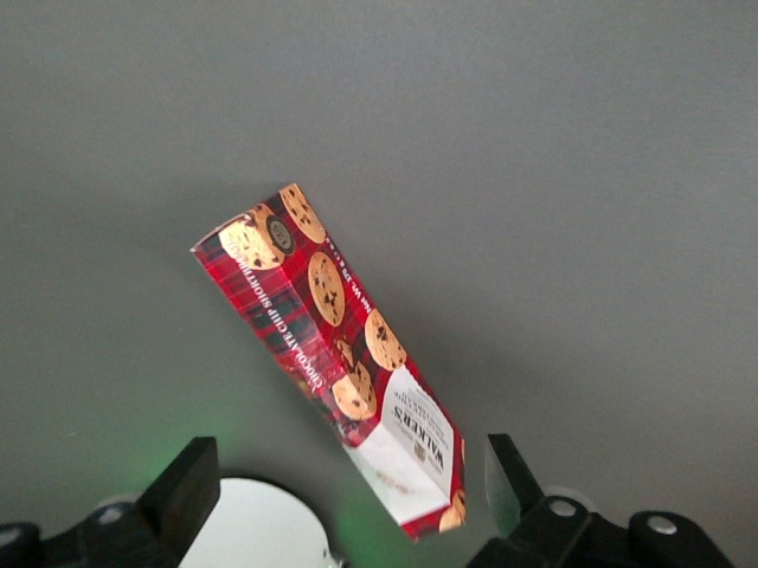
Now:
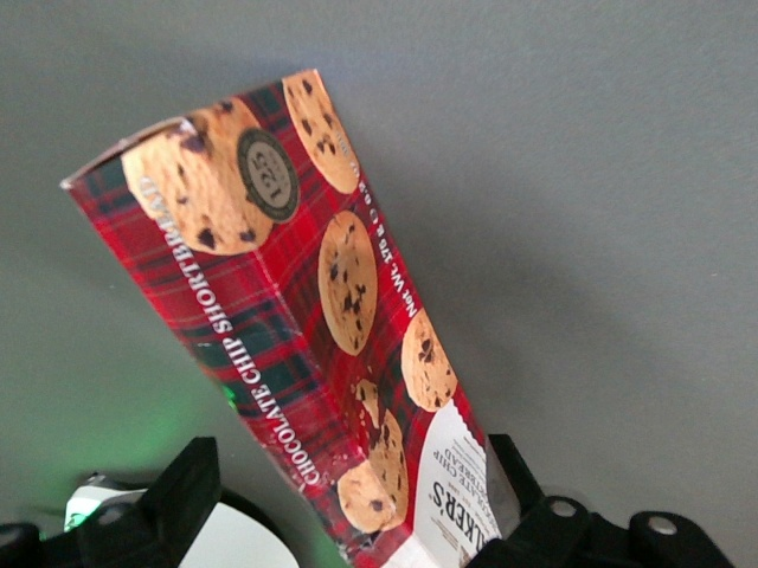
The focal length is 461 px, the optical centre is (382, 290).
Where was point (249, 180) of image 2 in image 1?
[272, 237]
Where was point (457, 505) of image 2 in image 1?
[412, 420]
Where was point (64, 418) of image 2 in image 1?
[144, 438]
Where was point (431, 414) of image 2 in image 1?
[390, 372]
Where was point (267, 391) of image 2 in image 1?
[290, 335]
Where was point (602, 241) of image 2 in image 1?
[468, 251]
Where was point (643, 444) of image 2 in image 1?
[534, 379]
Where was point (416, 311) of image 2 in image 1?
[371, 310]
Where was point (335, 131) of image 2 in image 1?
[309, 213]
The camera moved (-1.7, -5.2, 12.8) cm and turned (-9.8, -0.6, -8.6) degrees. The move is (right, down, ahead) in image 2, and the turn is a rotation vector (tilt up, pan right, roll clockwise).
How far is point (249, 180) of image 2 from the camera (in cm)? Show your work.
Same point in image 1: (272, 237)
Lens distortion: small
Corrected for the turn = (272, 237) rotated by (9.8, 0.6, 8.6) degrees = (289, 139)
Shift in y = 139 - 180 = -41 px
Pixels from centre = 139 - 290 = -151 px
Depth = (focal length × move down - pixels from centre × move ahead) / shift = (461 × (-5.2) - (-151) × 12.8) / (-41) = (-2397.2 - (-1932.8)) / (-41) = -464.4 / (-41) = 11.3 cm
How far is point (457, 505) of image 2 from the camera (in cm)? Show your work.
Same point in image 1: (412, 420)
Lens distortion: small
Corrected for the turn = (412, 420) rotated by (9.8, 0.6, 8.6) degrees = (402, 342)
Shift in y = 342 - 505 = -163 px
Pixels from centre = 342 - 290 = 52 px
Depth = (focal length × move down - pixels from centre × move ahead) / shift = (461 × (-5.2) - 52 × 12.8) / (-163) = (-2397.2 - 665.6) / (-163) = -3062.8 / (-163) = 18.8 cm
